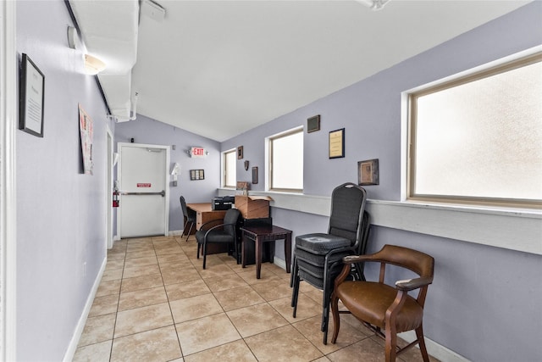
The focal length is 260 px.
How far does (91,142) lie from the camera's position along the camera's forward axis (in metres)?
2.53

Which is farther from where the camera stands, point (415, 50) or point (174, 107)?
point (174, 107)

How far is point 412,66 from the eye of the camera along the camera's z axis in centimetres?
212

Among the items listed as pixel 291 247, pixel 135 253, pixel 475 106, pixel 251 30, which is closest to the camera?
pixel 475 106

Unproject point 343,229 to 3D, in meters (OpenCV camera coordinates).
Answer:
(0.70, 0.47, 2.48)

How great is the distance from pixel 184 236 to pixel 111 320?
139 inches

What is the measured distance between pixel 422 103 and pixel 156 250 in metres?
4.62

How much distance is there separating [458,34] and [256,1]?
1440mm

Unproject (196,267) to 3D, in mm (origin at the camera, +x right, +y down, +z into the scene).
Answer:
(-1098, 1266, 3752)

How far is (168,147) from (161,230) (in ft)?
6.22

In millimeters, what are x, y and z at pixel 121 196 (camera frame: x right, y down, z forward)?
(-3202, 327, 5484)

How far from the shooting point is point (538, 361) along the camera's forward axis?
55.9 inches

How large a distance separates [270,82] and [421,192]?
6.52 feet

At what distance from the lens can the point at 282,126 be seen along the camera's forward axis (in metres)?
3.91

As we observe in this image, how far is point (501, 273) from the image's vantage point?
1.57m

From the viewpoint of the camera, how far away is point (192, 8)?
199cm

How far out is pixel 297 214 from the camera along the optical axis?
3.52 m

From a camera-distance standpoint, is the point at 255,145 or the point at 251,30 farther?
the point at 255,145

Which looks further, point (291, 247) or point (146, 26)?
point (291, 247)

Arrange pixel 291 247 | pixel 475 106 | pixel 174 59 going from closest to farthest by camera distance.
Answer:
pixel 475 106, pixel 174 59, pixel 291 247

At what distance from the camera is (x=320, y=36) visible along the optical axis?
2.09 meters

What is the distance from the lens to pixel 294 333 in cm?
216

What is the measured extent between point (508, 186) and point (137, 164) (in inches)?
236
